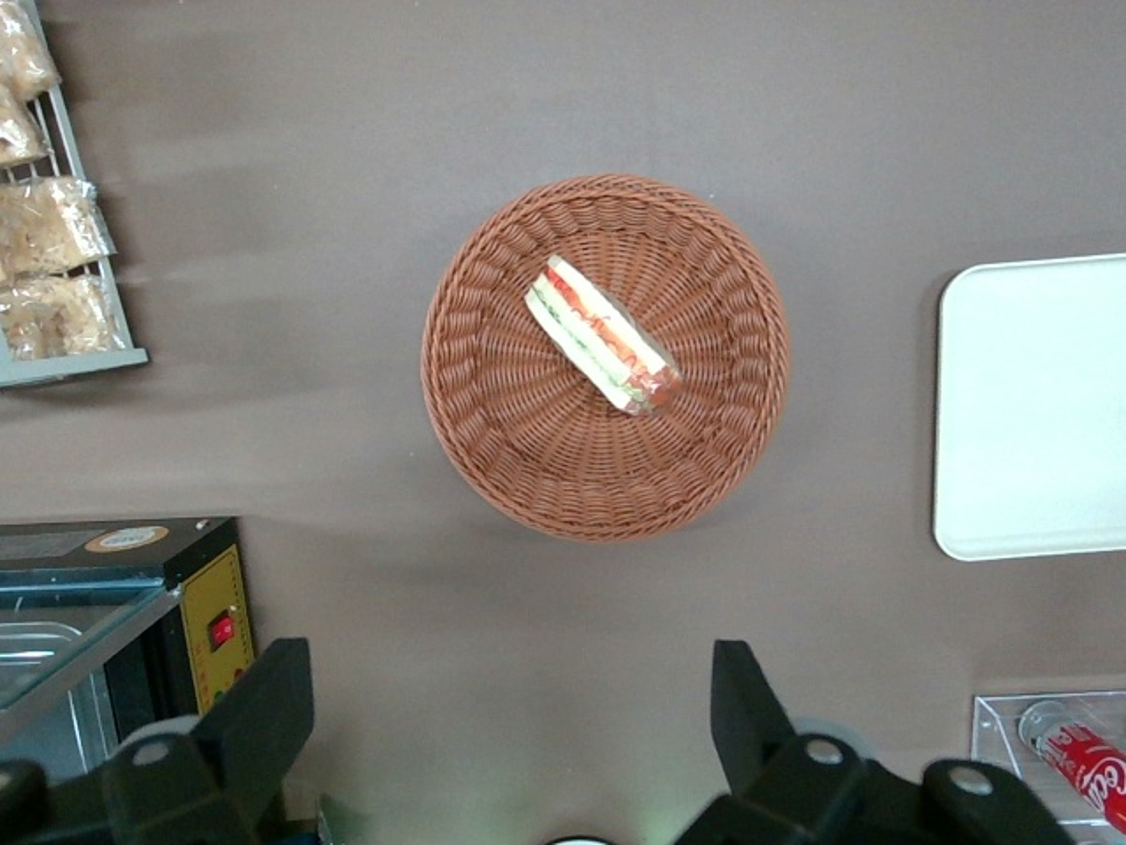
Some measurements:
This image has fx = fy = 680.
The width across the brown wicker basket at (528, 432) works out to 29.1 cm.
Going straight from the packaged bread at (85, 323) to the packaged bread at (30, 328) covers 3.7 cm.
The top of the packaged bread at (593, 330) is 13.1 cm above the tabletop.
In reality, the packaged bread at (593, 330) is 5.3 cm wide.
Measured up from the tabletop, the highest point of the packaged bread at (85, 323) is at 4.6 cm.
